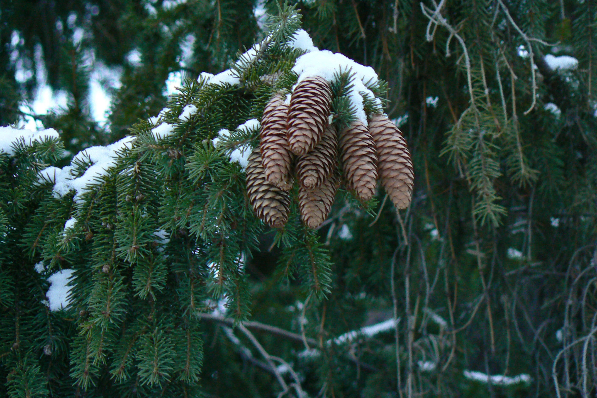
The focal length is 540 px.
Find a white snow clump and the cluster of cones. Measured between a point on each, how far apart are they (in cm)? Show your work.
White snow clump: at (92, 171), depth ≈ 87.0 cm
Cluster of cones: at (319, 158), depth ≈ 68.9 cm
Offset across the image ≈ 35.9 cm
Depth offset = 87.0 - 68.9 = 18.1 cm
Straight-line distance = sqrt(offset across the image^2 + depth offset^2) = sqrt(35.9^2 + 18.1^2) = 40.2 cm
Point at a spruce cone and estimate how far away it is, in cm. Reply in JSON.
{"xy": [393, 159], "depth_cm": 73.4}
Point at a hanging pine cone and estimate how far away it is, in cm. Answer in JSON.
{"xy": [276, 144], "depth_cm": 68.0}
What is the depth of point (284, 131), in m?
0.686
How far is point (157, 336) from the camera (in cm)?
79.3
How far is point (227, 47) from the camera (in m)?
1.197
